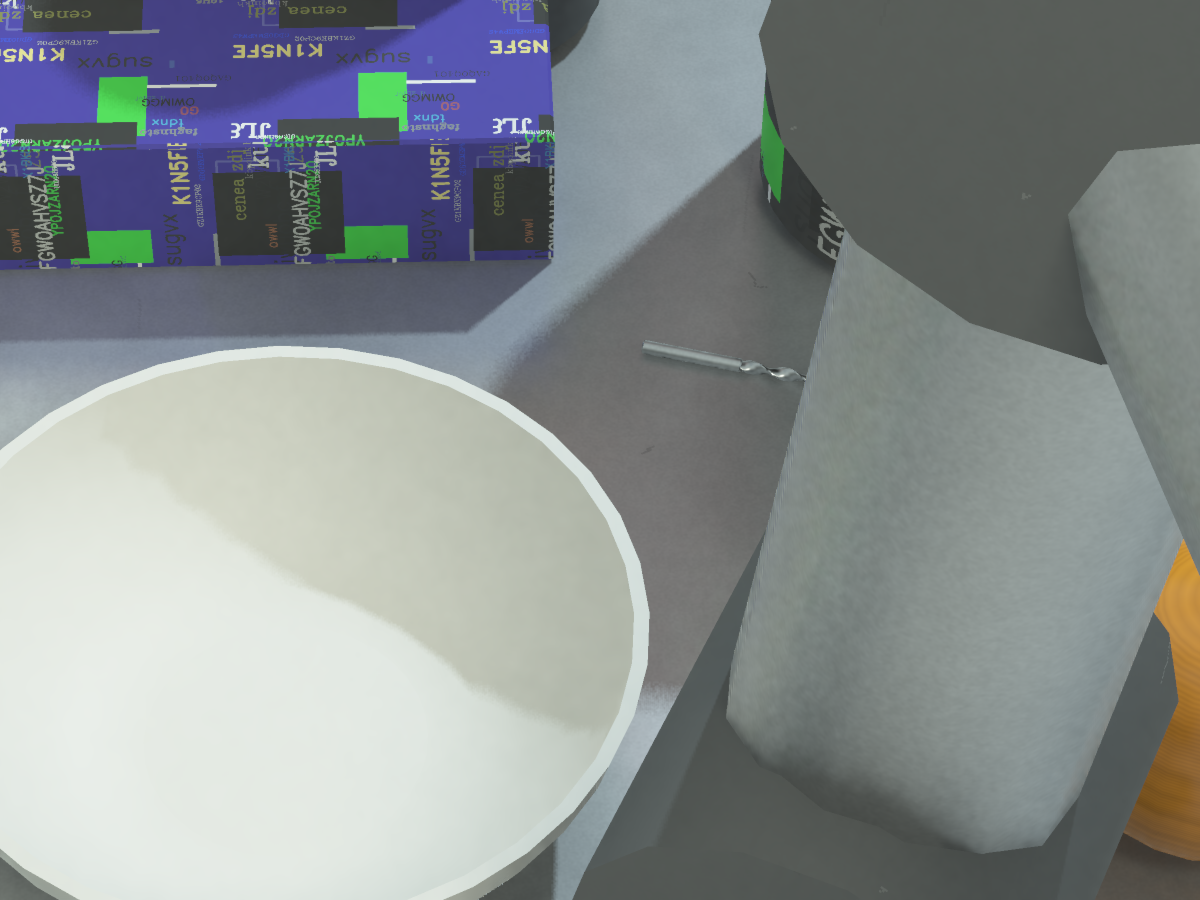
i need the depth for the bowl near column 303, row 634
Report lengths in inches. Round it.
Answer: about 31 inches
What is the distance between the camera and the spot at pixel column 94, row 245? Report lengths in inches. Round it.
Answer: about 34 inches
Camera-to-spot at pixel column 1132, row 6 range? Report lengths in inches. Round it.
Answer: about 18 inches
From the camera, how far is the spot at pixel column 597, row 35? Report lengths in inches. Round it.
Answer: about 36 inches
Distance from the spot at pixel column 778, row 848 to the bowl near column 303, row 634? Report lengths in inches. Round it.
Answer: about 8 inches
